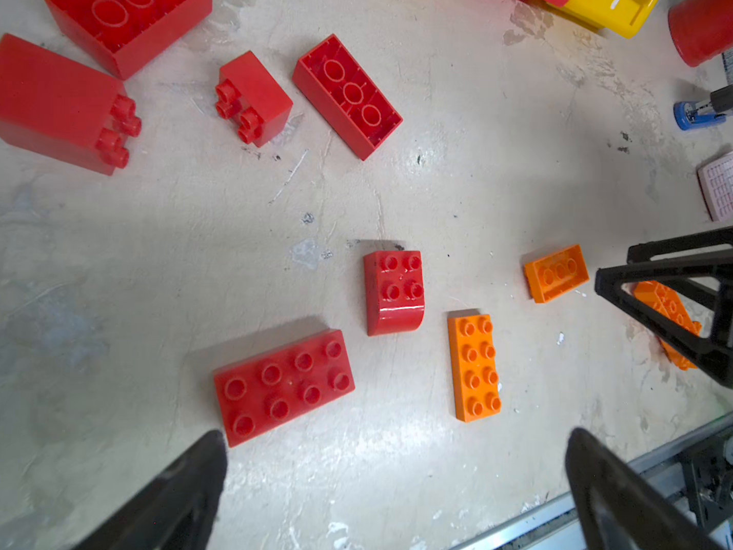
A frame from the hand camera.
Question: How far do I shift left or right to line up with the red eight-stud brick located at <284, 384>? Measure in mm.
Answer: left 53

Question: How far ahead of your fingertips is the red eight-stud brick located at <284, 384>, counting only the way the gripper faces? Measure in mm. Leave out the unit.
Answer: 63

